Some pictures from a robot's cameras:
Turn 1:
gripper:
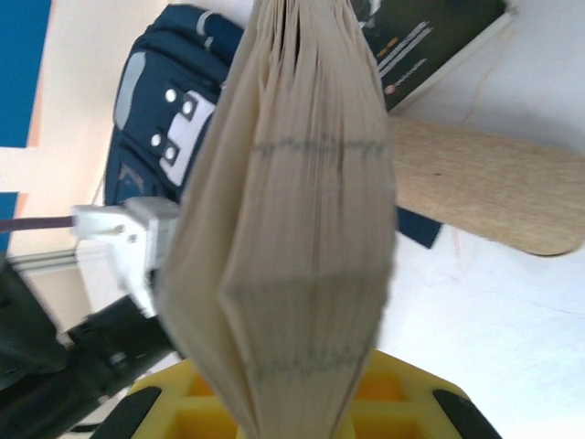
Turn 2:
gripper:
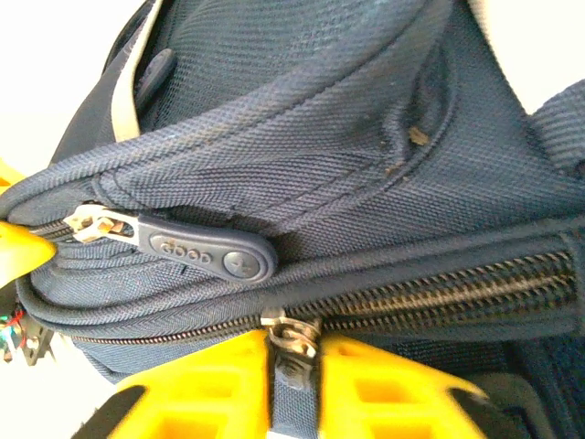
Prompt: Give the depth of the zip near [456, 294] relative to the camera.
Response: 7.6 centimeters or so.

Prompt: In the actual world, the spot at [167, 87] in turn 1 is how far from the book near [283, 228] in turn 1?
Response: About 41.4 centimeters, straight-line.

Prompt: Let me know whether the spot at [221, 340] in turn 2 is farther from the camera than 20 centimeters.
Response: No

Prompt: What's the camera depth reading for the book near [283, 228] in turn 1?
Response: That's 5.6 centimeters.

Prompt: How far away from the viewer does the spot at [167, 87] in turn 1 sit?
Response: Around 41.4 centimeters.

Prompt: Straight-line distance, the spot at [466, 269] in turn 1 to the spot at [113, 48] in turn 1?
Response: Around 57.3 centimeters.

